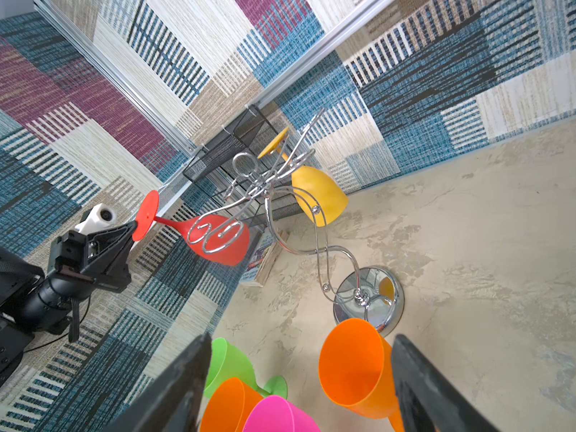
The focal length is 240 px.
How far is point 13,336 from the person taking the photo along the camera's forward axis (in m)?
0.333

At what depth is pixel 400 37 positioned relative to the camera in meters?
0.494

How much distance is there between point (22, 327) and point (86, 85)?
709 millimetres

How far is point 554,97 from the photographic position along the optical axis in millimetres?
457

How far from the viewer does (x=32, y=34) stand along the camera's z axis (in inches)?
27.98

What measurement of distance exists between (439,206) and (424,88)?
0.253 m

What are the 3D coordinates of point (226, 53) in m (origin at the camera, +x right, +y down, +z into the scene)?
(-0.157, -0.394, 0.636)

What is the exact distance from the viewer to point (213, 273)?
0.933m

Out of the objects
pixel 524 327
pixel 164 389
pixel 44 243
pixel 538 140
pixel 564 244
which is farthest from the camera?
pixel 44 243

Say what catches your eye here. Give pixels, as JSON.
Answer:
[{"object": "pink glass", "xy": [276, 415]}]

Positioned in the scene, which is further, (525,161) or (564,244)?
(525,161)

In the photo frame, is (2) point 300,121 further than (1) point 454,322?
Yes

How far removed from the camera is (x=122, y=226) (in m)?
0.393

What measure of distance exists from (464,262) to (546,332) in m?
0.134

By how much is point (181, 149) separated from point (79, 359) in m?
0.659

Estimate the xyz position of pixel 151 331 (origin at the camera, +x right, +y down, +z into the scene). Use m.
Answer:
(-0.411, 0.327, 0.762)

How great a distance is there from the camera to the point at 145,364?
73.3 centimetres

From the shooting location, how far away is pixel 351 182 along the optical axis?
0.788 metres
